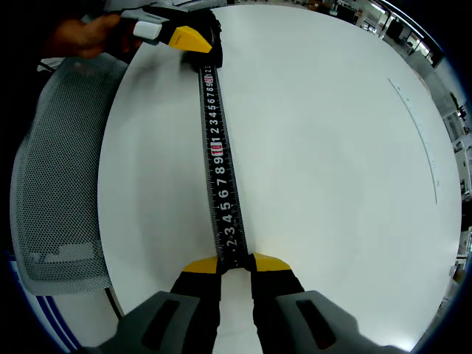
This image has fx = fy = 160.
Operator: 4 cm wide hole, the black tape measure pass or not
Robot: yes
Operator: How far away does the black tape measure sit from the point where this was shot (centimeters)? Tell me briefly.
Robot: Close to 11.5 cm.
